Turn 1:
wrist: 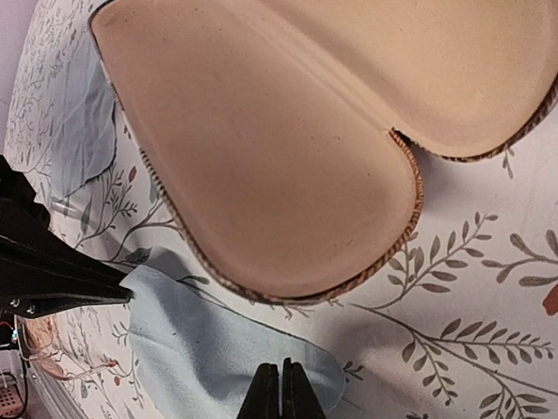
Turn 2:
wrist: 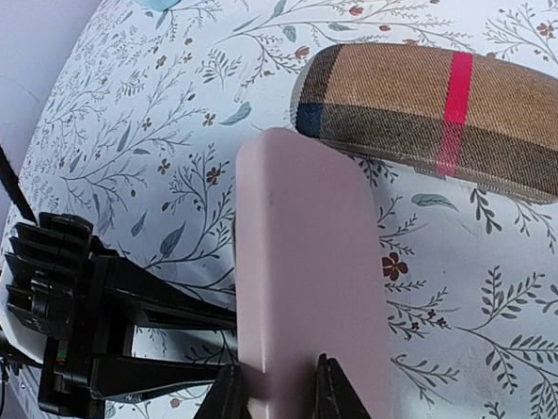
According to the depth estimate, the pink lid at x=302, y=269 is 4 inches from the camera.
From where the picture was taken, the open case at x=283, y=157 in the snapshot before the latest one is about 3 inches away.
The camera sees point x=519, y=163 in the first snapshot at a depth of 3 inches.
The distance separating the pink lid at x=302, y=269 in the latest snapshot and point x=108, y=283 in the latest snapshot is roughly 4 inches.
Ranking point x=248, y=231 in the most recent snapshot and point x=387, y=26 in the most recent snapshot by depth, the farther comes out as point x=387, y=26 in the most recent snapshot.
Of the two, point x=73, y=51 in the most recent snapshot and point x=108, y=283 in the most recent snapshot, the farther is point x=73, y=51 in the most recent snapshot.
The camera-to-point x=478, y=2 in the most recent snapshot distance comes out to 6 inches.
